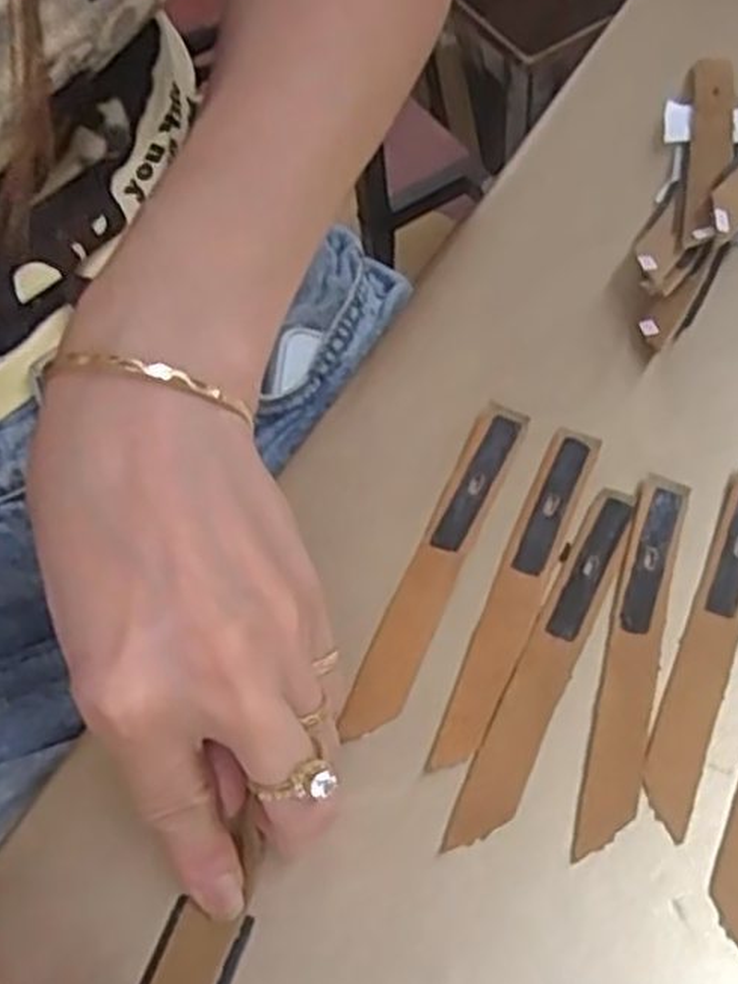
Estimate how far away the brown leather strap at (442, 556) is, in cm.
31.2
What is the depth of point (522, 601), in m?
0.31
